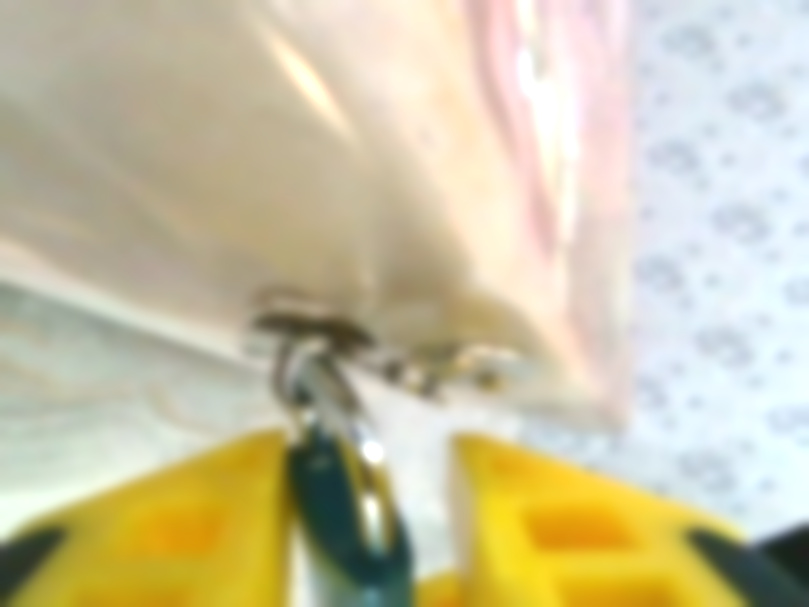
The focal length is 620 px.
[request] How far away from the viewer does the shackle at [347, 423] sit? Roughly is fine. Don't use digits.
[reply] eight centimetres
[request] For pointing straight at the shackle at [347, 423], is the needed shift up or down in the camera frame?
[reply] up
